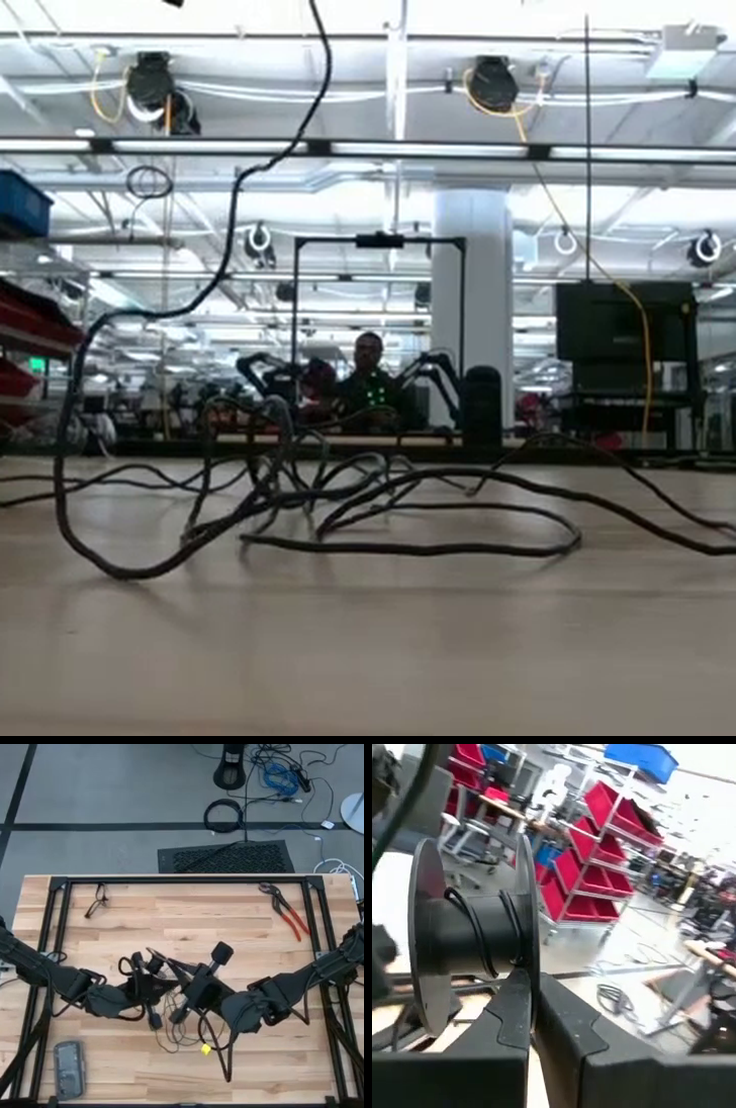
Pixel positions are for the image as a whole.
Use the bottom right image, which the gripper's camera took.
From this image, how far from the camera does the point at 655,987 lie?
3.530m

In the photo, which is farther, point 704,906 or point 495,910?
point 704,906

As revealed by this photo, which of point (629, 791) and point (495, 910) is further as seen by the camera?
point (629, 791)

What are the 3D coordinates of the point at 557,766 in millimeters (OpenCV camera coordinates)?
(21, -1566, 3252)

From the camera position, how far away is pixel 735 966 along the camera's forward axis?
2.186m

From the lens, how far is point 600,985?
302.4cm

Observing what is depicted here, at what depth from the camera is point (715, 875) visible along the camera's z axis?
17.706 ft

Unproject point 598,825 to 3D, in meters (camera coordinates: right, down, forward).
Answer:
(0.383, -0.897, 3.014)

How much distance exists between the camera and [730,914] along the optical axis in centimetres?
531.4

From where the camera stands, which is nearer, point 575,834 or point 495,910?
point 495,910

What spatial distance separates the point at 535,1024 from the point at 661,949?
4.862m

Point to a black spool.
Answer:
(469,931)

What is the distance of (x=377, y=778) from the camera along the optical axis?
0.357 metres

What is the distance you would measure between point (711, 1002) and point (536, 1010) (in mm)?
2767

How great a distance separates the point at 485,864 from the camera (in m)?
4.417

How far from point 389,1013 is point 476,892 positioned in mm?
3120

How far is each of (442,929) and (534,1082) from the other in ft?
1.809

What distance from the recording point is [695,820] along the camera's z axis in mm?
5013
